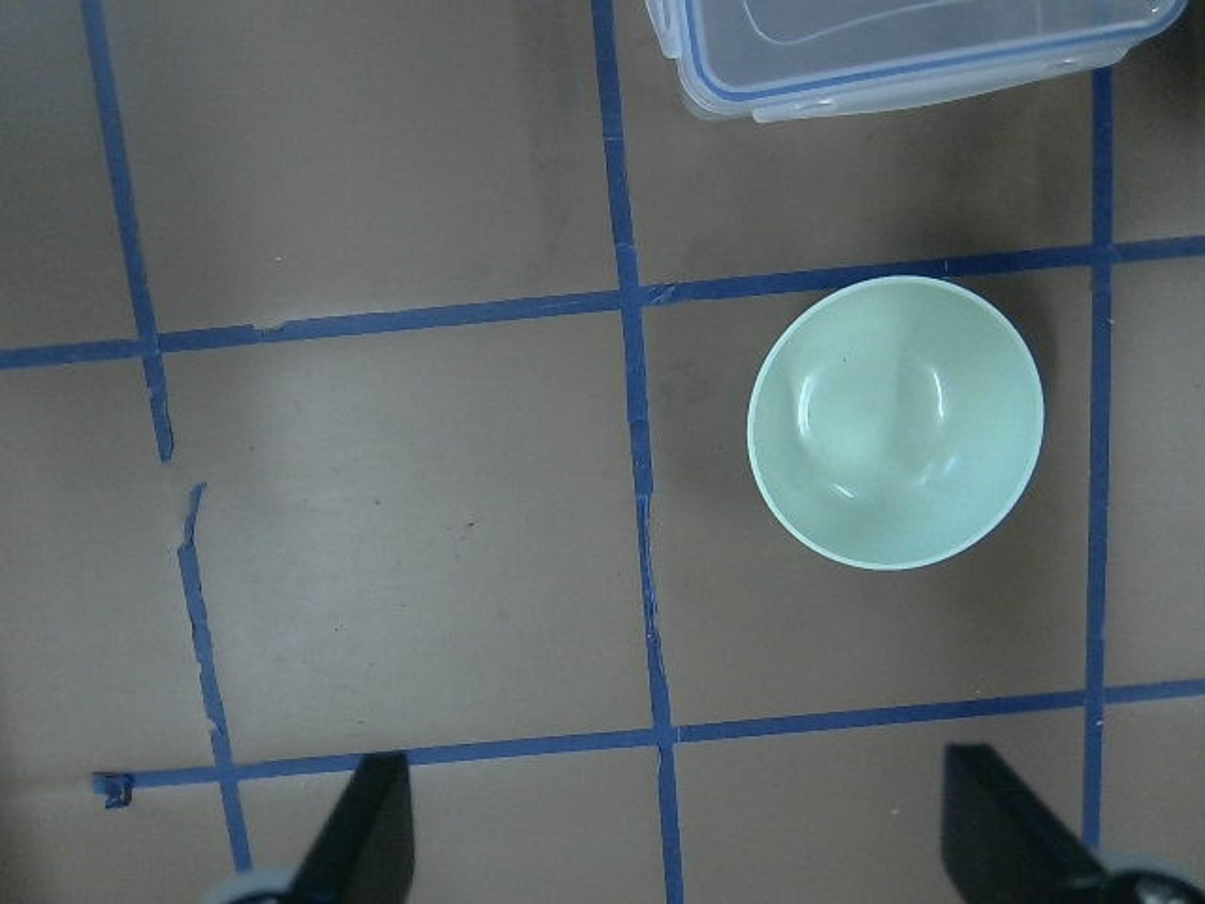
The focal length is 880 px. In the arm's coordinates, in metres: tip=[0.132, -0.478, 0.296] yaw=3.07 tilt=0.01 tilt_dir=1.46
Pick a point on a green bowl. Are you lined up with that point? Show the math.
Green bowl: at (897, 400)
Where the gripper would land: (631, 493)
Gap right in the image ≈ 0.136 m
Gap up in the image ≈ 0.047 m
Image right, in the arm's axes = (cos(yaw), sin(yaw)) = (cos(3.07), sin(3.07)) = (-0.997, 0.072)
Image up, in the arm's axes = (-sin(yaw), cos(yaw)) = (-0.072, -0.997)
Move = gap right * image right + gap up * image up = 0.136 * (-0.997, 0.072) + 0.047 * (-0.072, -0.997) = (-0.139, -0.037) m
Goal = tip + move = (0.132, -0.478) + (-0.139, -0.037) = (-0.007, -0.515) m
Distance to move = sqrt((-0.139)^2 + (-0.037)^2) = 0.144 m
Lined up (within 0.02 m)? 0.144 >= 0.02, so no
